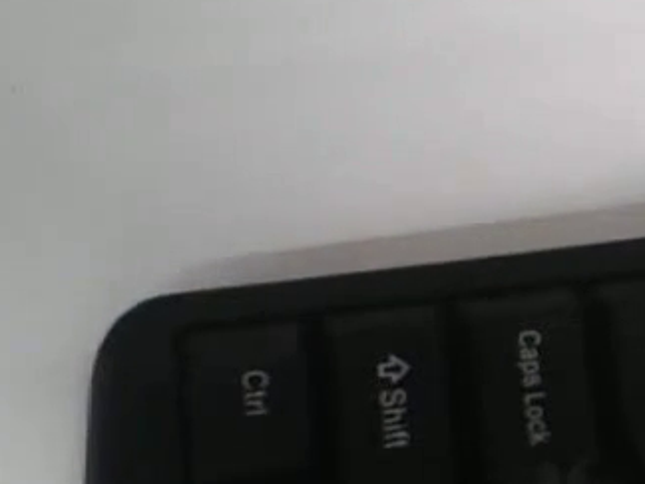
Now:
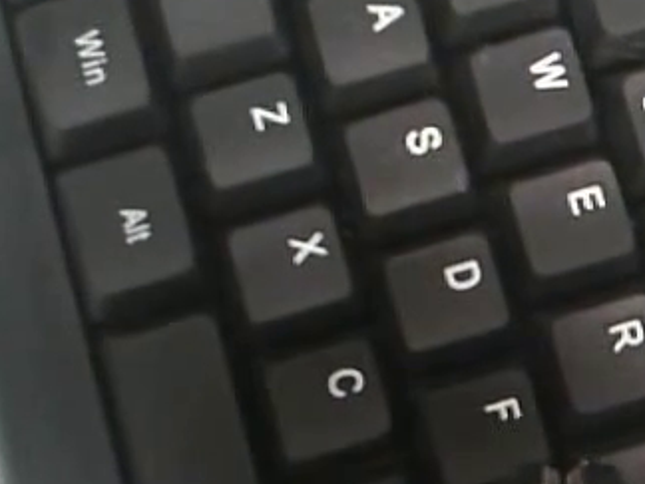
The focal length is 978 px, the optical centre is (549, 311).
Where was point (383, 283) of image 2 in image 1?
out of view
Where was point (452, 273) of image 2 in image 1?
out of view
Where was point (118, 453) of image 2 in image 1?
out of view
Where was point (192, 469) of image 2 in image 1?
out of view
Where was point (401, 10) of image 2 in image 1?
out of view
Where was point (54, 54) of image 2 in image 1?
out of view
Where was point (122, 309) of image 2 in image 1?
out of view
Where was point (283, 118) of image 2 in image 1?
out of view
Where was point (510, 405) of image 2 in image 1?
out of view
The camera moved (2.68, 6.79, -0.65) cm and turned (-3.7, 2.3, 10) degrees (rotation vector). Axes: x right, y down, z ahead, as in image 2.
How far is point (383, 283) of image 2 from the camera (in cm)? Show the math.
Same point in image 1: out of view, so can't triangulate
Depth by eye ≈ 13.1 cm
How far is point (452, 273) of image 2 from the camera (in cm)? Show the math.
Same point in image 1: out of view, so can't triangulate
Depth by eye ≈ 13.1 cm
